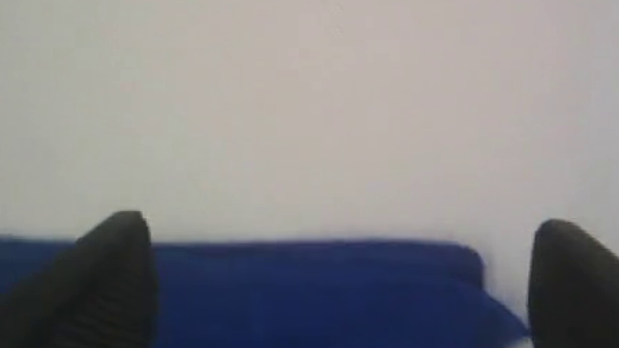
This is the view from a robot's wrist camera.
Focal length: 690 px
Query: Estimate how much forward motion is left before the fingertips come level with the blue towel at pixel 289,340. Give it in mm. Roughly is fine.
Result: 134
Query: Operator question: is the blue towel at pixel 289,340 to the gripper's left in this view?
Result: Yep.
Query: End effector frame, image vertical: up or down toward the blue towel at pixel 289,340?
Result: down
